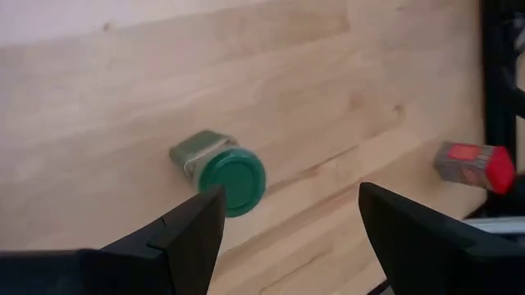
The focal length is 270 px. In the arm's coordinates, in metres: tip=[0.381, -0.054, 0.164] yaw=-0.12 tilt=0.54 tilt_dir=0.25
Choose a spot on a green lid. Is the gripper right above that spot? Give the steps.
Green lid: pixel (234, 169)
Going straight down, the gripper lands at: (231, 167)
Error right in the picture: about 0.002 m
Error up in the picture: about -0.002 m
Picture right, in the arm's axes = (cos(yaw), sin(yaw)) = (cos(-0.12), sin(-0.12)) = (0.993, -0.120)
Picture up, in the arm's axes = (-sin(yaw), cos(yaw)) = (0.120, 0.993)
Move = error right * picture right + error up * picture up = 0.002 * (0.993, -0.120) + (-0.002) * (0.120, 0.993) = (0.002, -0.002) m
Target = tip + move = (0.381, -0.054) + (0.002, -0.002) = (0.383, -0.056) m
Distance to move = sqrt(0.002^2 + (-0.002)^2) = 0.003 m
Lined up (within 0.02 m)? 0.003 < 0.02, so yes
